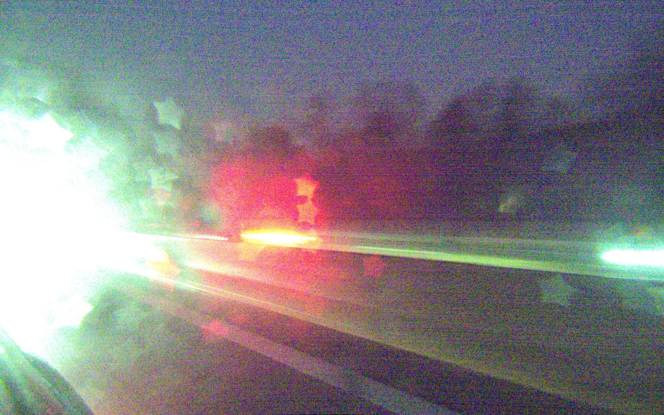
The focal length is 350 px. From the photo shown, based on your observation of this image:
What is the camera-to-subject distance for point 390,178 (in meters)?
44.9

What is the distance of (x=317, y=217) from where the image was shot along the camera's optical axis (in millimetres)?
41188

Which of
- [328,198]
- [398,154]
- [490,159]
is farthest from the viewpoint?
[398,154]

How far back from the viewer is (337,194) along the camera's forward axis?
143ft

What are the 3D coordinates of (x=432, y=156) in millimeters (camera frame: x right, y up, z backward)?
(11439, 5184, -37260)

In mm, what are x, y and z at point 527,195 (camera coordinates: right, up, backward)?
(16231, 829, -27941)

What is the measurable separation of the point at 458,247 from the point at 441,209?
19.7 feet

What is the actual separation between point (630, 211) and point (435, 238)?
12.6 meters

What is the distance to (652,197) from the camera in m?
22.7

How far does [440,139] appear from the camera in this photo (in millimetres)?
38143

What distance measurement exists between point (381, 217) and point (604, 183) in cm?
1808

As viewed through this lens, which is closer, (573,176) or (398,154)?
(573,176)

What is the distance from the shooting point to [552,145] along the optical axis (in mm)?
35685

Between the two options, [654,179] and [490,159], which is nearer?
[654,179]

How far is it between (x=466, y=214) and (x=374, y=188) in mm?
11927

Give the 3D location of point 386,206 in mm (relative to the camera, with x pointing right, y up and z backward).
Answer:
(6236, -2, -36005)

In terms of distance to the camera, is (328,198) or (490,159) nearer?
(490,159)

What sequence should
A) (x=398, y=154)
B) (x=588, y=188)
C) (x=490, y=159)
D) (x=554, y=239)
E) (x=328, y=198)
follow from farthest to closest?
(x=398, y=154)
(x=328, y=198)
(x=490, y=159)
(x=588, y=188)
(x=554, y=239)

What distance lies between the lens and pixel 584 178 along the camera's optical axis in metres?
25.3

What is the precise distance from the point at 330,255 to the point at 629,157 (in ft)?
79.5

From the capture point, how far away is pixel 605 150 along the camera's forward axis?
25941mm

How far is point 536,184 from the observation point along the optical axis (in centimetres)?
2752

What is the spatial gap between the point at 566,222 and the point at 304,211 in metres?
27.9
